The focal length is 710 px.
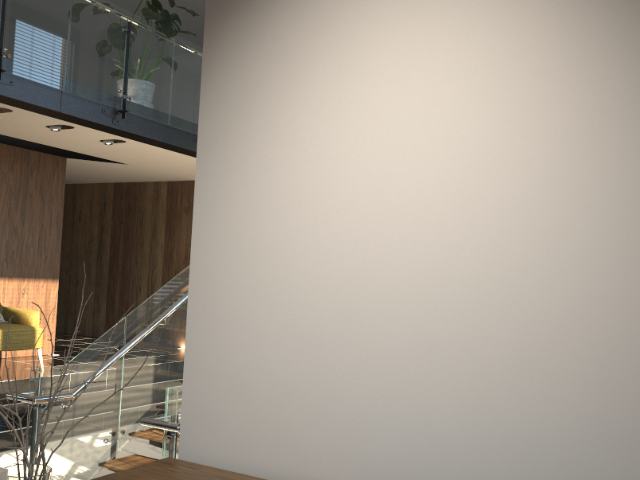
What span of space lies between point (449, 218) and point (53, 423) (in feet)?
13.3

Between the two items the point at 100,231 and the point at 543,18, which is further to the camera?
the point at 100,231

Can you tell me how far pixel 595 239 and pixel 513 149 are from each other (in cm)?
22

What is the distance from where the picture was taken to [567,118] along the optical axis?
1.29 m

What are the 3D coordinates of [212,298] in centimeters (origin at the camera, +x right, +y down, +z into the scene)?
(-25, 14, 163)

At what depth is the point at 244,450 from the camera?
1.56m

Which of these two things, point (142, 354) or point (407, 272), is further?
point (142, 354)

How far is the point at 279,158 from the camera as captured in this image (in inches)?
61.9

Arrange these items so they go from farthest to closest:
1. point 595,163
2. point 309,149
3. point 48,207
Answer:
point 48,207, point 309,149, point 595,163

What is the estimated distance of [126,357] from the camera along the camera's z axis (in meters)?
5.23

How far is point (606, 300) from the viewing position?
1232mm

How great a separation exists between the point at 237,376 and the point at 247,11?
840mm

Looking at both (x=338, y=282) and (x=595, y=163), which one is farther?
(x=338, y=282)

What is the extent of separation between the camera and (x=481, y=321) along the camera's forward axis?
4.37ft

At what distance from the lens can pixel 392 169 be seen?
1.44 metres

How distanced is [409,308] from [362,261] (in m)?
0.14

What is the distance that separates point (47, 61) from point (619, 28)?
6.17 m

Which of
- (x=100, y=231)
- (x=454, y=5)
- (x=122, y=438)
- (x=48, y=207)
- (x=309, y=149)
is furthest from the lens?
(x=100, y=231)

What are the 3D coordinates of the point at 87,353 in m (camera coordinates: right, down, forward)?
(-1.63, 0.80, 4.88)

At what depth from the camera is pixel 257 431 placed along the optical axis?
1545 mm

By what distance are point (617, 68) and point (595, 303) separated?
1.35 ft

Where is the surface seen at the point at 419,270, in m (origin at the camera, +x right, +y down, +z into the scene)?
(0.19, 0.06, 1.40)

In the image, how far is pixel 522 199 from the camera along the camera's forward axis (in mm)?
1312
